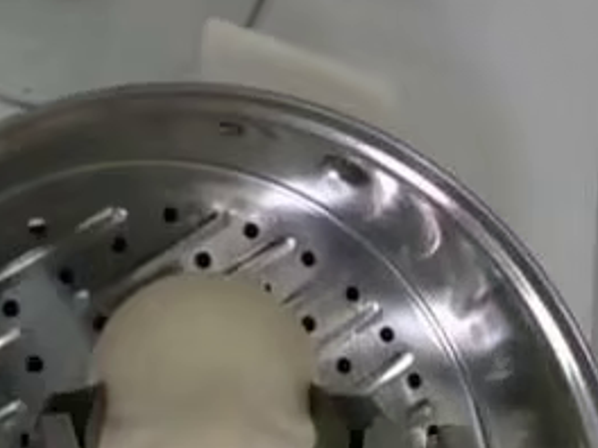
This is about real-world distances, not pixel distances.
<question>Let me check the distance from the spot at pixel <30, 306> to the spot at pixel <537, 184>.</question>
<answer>39.5 centimeters</answer>
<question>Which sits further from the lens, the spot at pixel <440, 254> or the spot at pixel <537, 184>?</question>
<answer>the spot at pixel <537, 184></answer>
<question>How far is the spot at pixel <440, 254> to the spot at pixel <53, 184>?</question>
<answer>15.1 centimeters</answer>
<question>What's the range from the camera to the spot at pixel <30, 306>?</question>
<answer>27.0 centimeters</answer>
